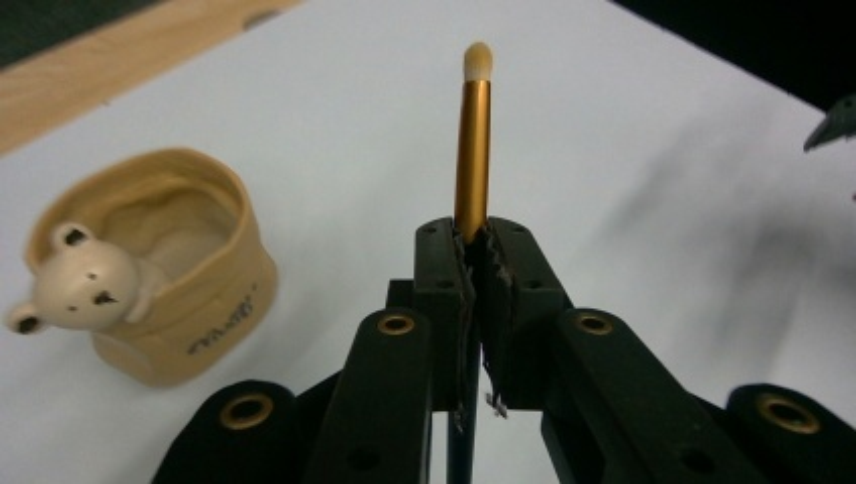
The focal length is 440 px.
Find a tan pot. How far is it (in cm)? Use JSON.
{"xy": [166, 293], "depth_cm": 15.0}
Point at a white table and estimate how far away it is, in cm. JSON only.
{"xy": [647, 202], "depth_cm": 30.9}
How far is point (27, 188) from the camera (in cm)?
24.7
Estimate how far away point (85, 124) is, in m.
0.28
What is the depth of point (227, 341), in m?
0.20
